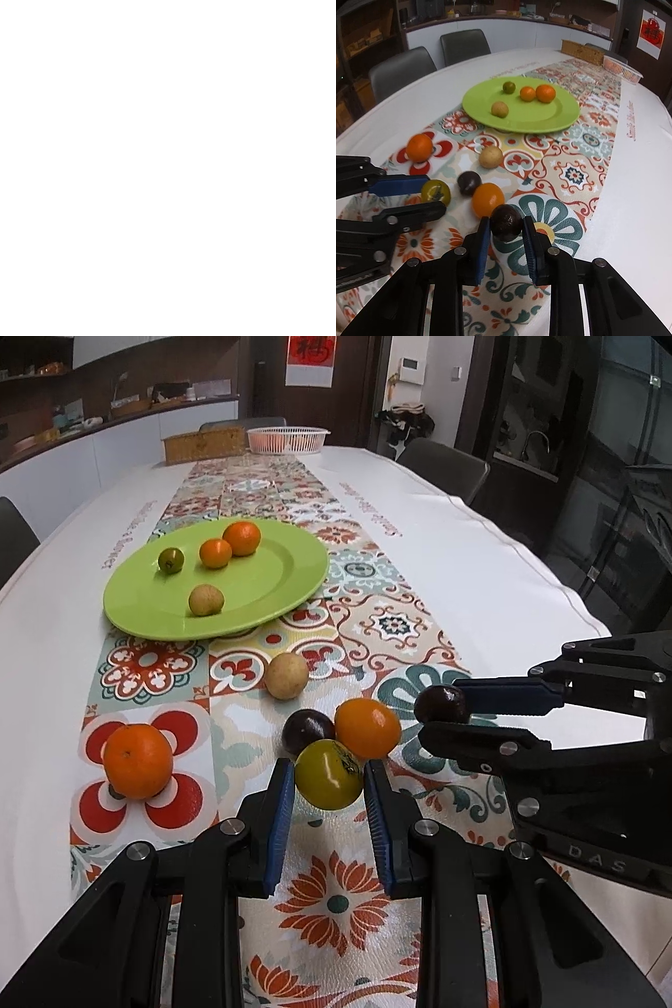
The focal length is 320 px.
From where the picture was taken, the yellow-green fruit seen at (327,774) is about 114 mm away.
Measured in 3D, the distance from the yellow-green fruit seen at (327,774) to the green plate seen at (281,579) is 212 mm.
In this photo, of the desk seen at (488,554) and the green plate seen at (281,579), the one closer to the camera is the green plate.
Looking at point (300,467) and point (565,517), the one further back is point (565,517).
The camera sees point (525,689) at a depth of 128 mm.
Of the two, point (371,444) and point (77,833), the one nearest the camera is point (77,833).
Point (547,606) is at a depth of 335 mm.
